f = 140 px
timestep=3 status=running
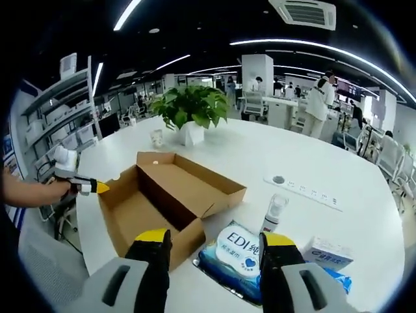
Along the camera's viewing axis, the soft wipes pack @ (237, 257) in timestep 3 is 17.1 cm out.
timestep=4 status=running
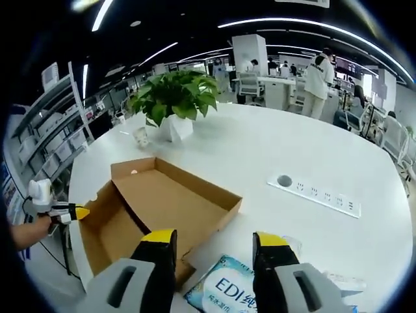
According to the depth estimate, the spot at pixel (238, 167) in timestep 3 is 49.5 cm from the camera.
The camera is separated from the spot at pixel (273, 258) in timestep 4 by 6.4 cm.
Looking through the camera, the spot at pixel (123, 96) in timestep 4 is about 459.0 cm away.
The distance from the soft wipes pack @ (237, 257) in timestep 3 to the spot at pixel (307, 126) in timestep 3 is 278.5 cm.
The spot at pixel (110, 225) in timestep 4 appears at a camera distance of 27.1 cm.
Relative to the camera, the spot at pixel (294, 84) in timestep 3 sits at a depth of 468.2 cm.
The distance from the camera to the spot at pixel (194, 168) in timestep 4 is 41.9 cm.
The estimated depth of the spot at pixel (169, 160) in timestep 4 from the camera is 47.5 cm.
